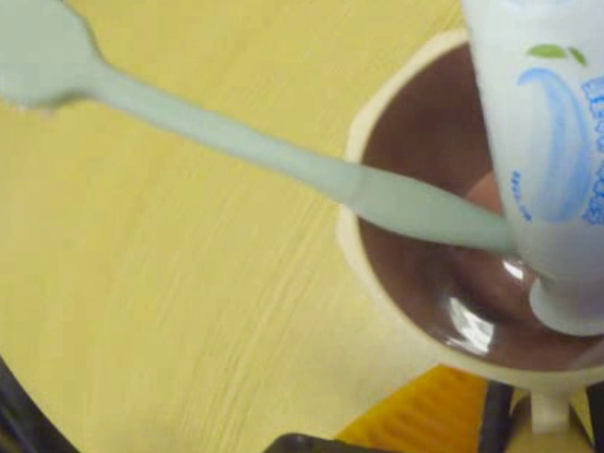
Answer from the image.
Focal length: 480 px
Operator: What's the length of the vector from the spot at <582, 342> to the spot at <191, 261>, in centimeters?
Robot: Estimated: 24.6 centimeters.
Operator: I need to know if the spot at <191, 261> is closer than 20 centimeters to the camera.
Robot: No.
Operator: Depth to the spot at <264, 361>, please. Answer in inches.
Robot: Roughly 10.4 inches from the viewpoint.
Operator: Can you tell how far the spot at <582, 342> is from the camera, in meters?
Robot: Around 0.099 meters.
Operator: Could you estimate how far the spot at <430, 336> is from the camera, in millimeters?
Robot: Close to 96 millimeters.
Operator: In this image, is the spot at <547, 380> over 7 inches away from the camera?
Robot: No.
